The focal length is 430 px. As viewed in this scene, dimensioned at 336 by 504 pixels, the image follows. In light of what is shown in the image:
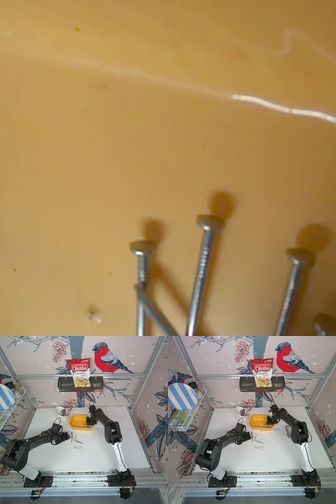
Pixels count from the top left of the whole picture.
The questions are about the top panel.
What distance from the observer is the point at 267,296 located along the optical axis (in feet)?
0.322

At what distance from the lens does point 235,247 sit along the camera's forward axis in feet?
0.334

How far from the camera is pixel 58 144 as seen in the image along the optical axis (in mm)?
127

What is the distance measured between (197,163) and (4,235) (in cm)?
7.1

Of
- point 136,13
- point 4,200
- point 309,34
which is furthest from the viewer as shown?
point 4,200

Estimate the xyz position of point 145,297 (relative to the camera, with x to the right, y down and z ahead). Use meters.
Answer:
(-0.005, 0.033, 0.116)

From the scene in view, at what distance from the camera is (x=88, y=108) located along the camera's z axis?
0.120m

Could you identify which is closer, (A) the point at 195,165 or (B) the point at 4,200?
(A) the point at 195,165

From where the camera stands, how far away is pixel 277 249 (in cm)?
9.6

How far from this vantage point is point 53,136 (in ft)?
0.419

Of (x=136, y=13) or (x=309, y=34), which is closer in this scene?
(x=309, y=34)

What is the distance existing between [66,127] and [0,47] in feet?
0.094

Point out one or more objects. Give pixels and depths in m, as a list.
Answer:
- yellow storage box (30,58): 0.129 m

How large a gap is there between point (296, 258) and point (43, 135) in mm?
78

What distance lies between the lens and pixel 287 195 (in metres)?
0.093

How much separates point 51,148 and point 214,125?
0.051m

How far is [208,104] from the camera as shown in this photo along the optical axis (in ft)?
0.335

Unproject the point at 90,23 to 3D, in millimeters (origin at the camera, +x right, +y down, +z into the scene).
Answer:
(-17, -32, 116)
